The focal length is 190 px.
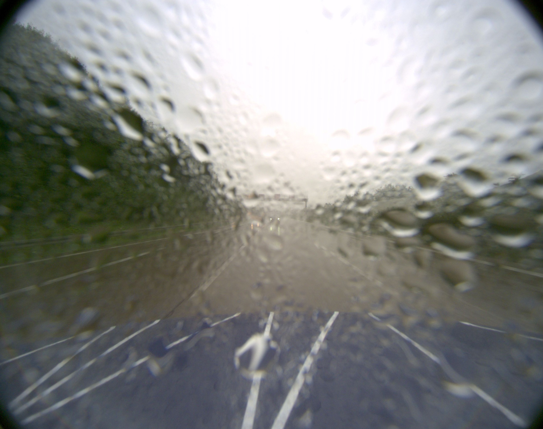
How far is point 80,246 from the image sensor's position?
1196 centimetres

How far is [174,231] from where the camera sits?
19696 millimetres

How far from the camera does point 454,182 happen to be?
31.9 metres

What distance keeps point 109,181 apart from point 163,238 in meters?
11.3

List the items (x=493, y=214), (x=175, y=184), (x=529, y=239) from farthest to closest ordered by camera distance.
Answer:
(x=175, y=184) → (x=493, y=214) → (x=529, y=239)

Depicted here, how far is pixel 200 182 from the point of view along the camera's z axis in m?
66.3

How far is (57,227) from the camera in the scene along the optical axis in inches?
505

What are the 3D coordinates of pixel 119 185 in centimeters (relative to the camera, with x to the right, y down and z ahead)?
(-1572, -320, 1954)

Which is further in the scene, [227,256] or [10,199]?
[10,199]

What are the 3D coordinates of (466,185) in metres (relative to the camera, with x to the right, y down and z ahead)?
(31.55, -5.01, 31.02)

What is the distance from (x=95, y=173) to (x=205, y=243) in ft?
62.0

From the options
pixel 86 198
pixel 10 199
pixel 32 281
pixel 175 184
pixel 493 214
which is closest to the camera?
pixel 32 281

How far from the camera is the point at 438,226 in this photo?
8.82 m

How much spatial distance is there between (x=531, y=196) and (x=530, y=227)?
30.0 metres

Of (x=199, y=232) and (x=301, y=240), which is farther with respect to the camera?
(x=199, y=232)

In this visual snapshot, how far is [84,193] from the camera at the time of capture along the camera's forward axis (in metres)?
15.2

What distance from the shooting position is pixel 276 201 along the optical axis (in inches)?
2100

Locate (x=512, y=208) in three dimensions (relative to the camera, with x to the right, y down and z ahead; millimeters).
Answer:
(7784, -266, 6184)

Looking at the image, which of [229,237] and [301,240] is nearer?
[301,240]

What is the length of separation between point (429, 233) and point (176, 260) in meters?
11.3

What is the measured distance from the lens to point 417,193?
4242 centimetres

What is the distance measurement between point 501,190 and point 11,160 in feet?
161

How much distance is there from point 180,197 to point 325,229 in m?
27.3
